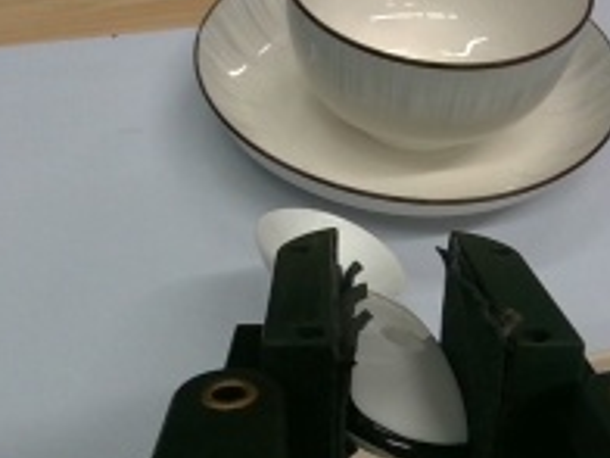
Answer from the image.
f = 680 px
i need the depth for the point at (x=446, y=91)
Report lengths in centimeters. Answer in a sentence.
Along the camera's viewing axis, the point at (x=446, y=91) is 22.4 centimetres out.
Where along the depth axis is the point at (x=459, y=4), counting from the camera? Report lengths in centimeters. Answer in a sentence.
The distance from the camera to the point at (x=459, y=4) is 29.8 centimetres.
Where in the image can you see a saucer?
(x=558, y=129)
